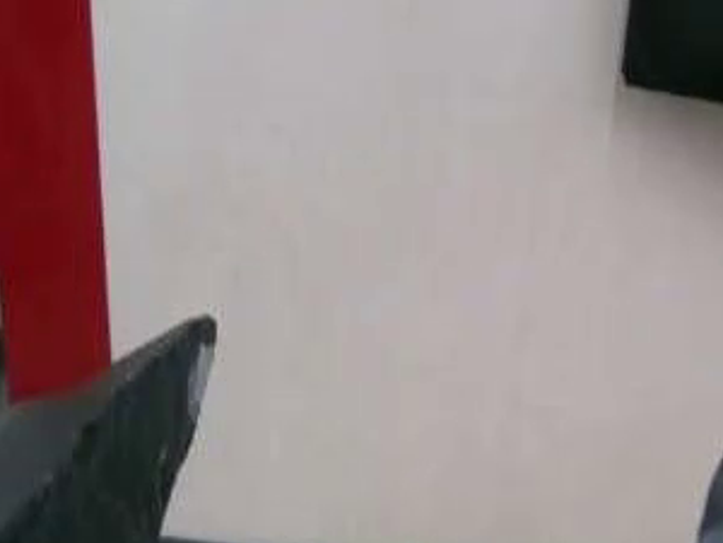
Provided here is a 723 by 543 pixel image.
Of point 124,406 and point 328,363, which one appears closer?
point 124,406

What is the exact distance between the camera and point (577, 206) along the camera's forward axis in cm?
60.1

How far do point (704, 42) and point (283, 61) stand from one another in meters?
0.30

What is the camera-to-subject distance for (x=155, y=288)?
0.66 meters

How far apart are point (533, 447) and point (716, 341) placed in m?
0.17

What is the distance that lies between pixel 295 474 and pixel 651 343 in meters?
0.32

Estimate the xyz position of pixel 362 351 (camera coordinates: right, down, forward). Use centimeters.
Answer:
(0.3, 5.1, 65.8)

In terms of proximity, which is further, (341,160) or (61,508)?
(341,160)

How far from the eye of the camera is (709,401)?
0.63m

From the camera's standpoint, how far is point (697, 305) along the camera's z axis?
2.001 feet

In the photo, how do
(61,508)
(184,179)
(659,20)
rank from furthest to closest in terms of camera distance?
(184,179)
(659,20)
(61,508)

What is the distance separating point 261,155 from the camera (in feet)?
2.04

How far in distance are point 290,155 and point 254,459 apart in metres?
0.21

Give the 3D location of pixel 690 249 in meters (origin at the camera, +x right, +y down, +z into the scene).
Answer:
(0.262, -0.013, 0.598)

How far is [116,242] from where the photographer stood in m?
0.66

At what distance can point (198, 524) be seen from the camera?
0.73 metres

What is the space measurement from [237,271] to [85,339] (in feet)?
0.84

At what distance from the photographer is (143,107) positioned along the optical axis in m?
0.62

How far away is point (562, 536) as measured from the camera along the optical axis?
688mm

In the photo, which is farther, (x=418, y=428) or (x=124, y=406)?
(x=418, y=428)

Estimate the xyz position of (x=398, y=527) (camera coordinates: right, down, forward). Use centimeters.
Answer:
(3.6, 17.5, 70.4)

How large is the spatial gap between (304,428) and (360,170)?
18.2 cm

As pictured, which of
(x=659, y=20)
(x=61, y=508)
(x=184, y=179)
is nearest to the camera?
(x=61, y=508)
